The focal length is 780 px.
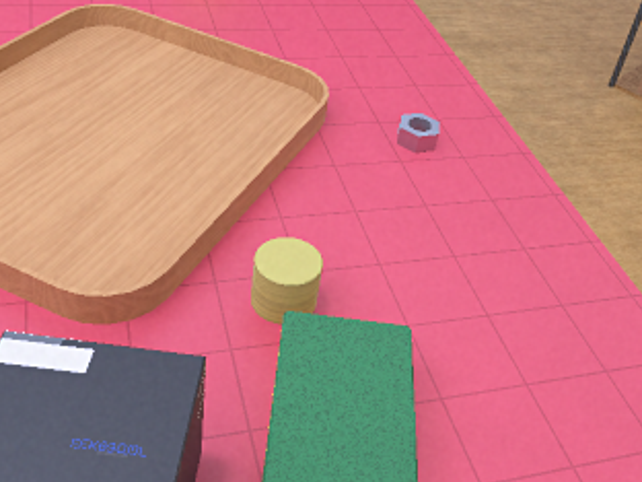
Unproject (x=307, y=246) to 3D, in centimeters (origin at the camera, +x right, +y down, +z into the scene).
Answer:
(-0.7, 0.2, 38.9)

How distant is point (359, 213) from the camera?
1.503 feet

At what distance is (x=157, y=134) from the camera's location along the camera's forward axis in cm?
48.6

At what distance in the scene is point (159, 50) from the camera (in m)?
0.563

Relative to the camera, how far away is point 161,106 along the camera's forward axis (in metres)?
0.510

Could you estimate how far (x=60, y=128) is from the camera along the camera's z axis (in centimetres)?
47.8

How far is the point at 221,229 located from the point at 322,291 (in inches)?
2.54

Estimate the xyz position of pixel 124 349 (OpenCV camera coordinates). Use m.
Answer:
(-0.071, 0.038, 0.287)

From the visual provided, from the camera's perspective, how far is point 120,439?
260 millimetres

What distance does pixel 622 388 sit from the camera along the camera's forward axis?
0.383m

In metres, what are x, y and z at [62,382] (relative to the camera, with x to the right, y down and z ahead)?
(-0.088, 0.048, 0.273)

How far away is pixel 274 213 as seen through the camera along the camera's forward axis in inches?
17.67

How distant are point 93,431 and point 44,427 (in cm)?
1.6

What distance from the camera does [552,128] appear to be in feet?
6.186
